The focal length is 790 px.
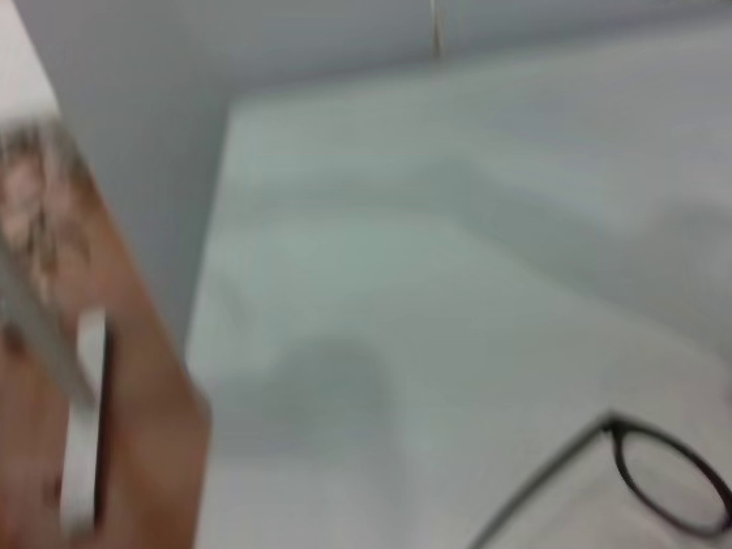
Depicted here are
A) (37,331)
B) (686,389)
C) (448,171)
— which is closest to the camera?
(686,389)

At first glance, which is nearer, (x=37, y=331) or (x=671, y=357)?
(x=671, y=357)

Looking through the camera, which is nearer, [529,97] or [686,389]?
[686,389]

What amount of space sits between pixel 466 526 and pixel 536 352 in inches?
5.38

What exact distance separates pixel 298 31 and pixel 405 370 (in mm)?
471

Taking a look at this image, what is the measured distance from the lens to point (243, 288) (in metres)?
0.628

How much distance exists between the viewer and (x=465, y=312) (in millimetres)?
559

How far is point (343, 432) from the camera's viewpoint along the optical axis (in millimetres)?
483

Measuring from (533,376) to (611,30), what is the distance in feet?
1.806

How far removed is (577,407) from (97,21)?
610mm

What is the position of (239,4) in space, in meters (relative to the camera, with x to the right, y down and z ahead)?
(-0.129, -0.275, 0.808)

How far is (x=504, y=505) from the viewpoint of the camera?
0.416 m

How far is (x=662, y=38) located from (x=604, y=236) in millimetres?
391

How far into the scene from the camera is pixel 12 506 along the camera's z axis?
1.430 metres

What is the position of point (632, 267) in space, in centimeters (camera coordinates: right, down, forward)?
(18.7, -0.5, 56.2)

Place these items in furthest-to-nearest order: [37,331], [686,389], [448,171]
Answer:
[37,331] > [448,171] > [686,389]

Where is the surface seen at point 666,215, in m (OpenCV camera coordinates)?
(0.231, -0.045, 0.616)

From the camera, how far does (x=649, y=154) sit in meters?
0.694

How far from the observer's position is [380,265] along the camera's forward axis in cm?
62.6

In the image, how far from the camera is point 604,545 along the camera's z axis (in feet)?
1.279

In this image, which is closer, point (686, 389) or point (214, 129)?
point (686, 389)

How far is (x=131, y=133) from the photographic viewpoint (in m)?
0.843

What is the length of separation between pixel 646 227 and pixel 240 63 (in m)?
0.473
